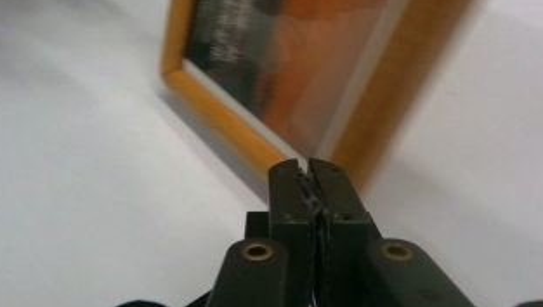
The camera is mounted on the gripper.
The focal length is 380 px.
- viewer distance to the spot at pixel <96, 153>: 0.183 m.
- the spot at pixel <361, 283> distance to camera: 0.071 m.
- the spot at pixel <292, 125> or the spot at pixel <30, 148> in front: The spot at pixel <292, 125>.
- the spot at pixel <11, 155> ↔ the spot at pixel <361, 283> distance: 0.184 m.
- distance from camera to the spot at pixel <202, 162>: 0.179 m.
